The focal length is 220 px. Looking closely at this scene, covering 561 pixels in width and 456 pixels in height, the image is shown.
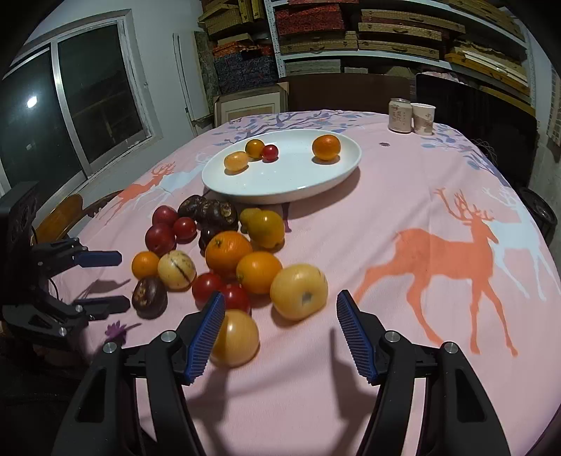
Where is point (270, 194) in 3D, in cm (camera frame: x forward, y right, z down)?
(23.7, -1.2, -4.9)

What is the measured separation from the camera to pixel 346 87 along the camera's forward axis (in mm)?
1110

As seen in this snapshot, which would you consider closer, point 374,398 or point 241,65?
point 374,398

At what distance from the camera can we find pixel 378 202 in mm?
252

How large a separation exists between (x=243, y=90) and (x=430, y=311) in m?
1.84

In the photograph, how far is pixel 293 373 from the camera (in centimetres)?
12.6

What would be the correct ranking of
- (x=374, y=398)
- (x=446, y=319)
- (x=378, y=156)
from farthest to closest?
(x=378, y=156)
(x=446, y=319)
(x=374, y=398)

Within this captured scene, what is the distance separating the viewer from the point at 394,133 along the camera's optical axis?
0.46 metres

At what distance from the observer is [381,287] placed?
161mm

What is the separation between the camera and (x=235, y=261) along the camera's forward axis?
18.3 cm

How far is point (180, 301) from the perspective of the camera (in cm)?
18.7

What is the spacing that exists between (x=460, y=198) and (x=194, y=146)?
651 millimetres

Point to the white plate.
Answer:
(280,186)

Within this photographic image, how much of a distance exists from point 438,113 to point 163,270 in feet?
4.88

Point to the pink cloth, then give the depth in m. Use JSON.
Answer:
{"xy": [403, 196], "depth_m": 0.252}

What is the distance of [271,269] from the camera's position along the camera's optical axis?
6.61 inches

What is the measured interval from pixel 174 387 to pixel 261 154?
38.5 cm

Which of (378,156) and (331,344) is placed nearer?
(331,344)

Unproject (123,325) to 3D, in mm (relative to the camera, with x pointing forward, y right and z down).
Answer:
(163, -160, 87)
